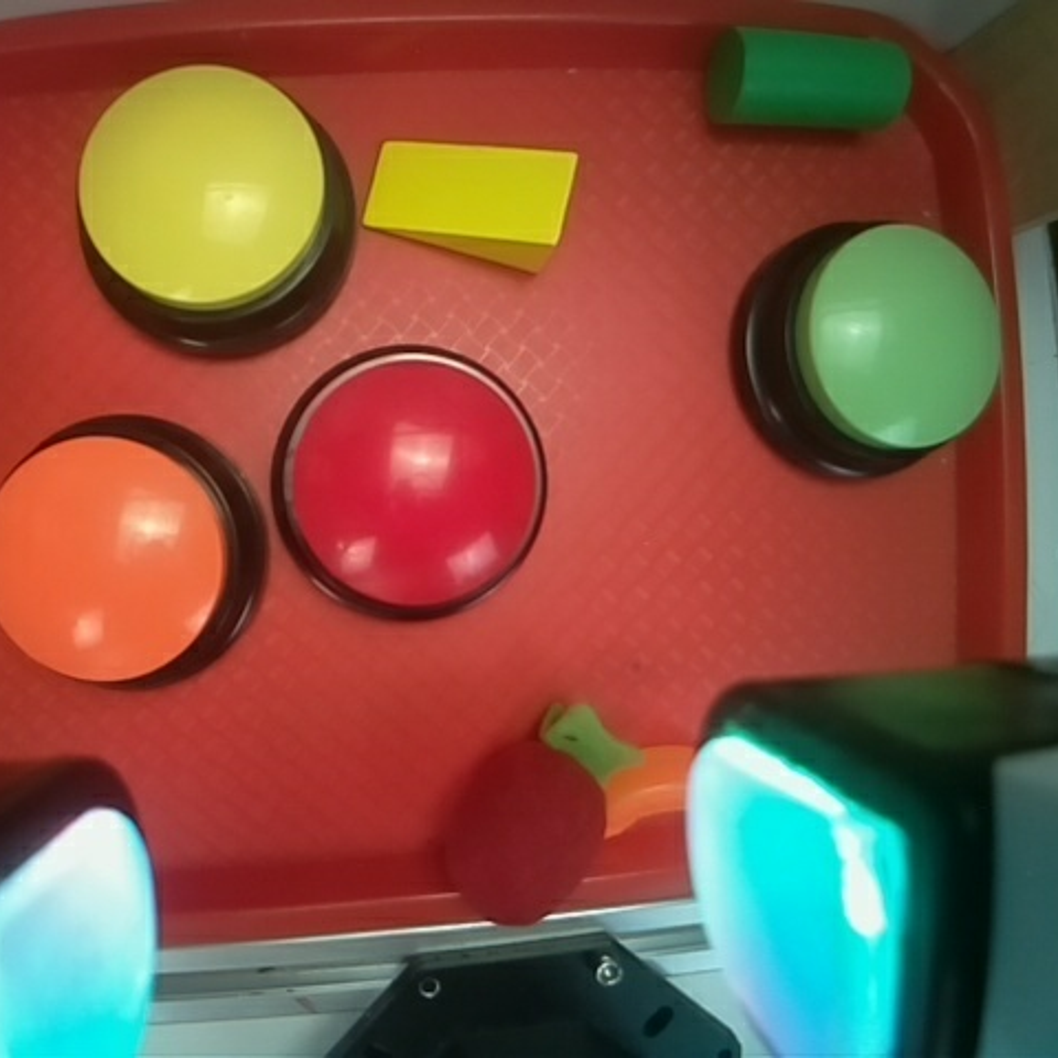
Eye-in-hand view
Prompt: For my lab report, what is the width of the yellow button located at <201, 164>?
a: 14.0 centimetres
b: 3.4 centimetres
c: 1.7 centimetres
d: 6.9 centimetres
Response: d

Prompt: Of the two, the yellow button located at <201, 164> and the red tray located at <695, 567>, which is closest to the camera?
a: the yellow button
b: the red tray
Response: a

